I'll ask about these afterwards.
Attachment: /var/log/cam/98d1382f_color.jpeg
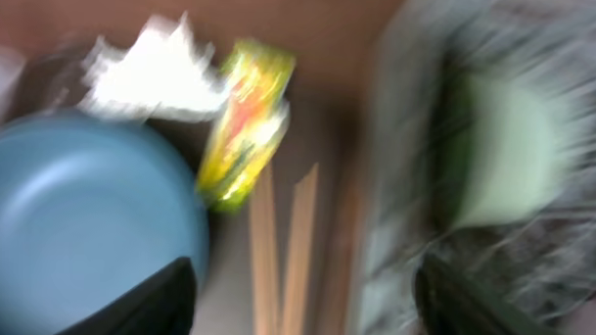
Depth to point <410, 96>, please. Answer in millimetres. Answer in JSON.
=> {"result_mm": 263}
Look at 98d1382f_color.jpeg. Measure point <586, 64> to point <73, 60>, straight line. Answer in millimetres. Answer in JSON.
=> {"result_mm": 467}
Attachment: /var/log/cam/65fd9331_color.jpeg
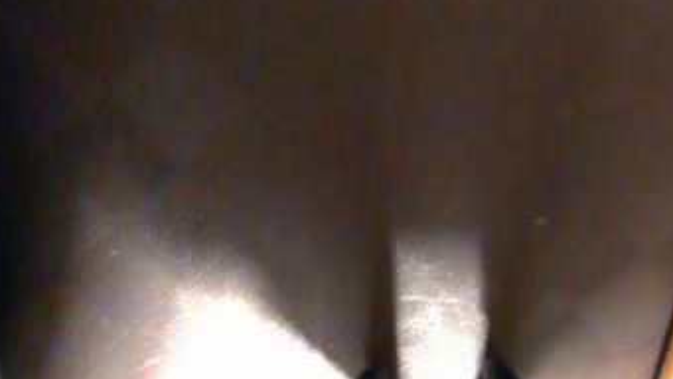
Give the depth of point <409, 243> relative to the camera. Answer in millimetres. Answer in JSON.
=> {"result_mm": 85}
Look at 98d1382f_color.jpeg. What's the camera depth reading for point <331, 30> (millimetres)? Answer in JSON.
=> {"result_mm": 310}
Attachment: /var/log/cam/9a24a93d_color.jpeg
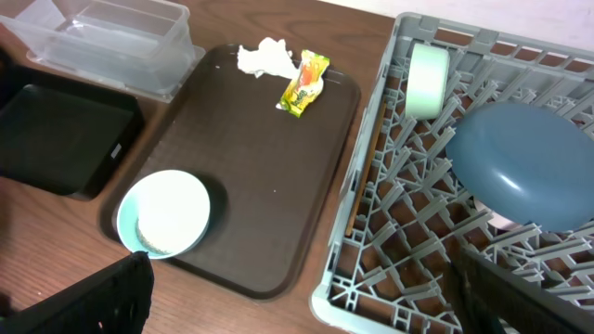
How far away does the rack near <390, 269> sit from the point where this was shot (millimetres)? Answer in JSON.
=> {"result_mm": 390}
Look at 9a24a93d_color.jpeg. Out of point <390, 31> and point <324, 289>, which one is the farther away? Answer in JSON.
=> {"result": "point <390, 31>"}
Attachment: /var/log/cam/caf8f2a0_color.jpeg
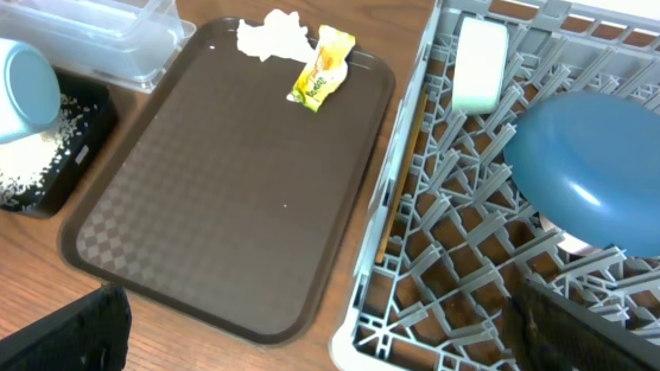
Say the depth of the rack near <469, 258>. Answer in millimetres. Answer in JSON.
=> {"result_mm": 435}
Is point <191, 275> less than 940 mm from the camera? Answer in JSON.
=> {"result": true}
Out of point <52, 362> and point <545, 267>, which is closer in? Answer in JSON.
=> {"result": "point <52, 362>"}
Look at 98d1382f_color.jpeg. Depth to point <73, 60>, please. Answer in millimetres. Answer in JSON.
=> {"result_mm": 287}
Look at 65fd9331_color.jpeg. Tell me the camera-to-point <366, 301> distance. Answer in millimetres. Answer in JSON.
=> {"result_mm": 89}
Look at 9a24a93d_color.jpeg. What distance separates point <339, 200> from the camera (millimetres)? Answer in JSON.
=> {"result_mm": 437}
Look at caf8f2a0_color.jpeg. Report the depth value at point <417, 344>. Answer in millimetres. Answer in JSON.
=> {"result_mm": 385}
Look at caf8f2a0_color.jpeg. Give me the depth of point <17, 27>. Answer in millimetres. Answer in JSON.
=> {"result_mm": 481}
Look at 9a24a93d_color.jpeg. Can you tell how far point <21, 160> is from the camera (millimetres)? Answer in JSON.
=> {"result_mm": 473}
